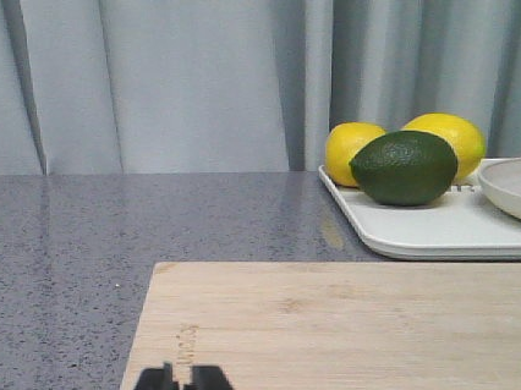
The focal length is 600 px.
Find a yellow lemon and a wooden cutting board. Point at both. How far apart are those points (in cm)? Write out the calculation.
Yellow lemon: at (346, 137), depth ≈ 57.6 cm
Wooden cutting board: at (412, 382), depth ≈ 25.4 cm
Gap across the image ≈ 18.3 cm
Depth gap = 57.6 - 25.4 = 32.2 cm
Total distance = sqrt(gap across the image^2 + depth gap^2) = sqrt(18.3^2 + 32.2^2) = 37.0 cm
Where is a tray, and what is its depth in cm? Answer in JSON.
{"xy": [458, 226], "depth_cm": 48.1}
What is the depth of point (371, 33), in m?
0.647
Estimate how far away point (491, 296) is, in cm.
33.1
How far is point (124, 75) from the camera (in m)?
0.650
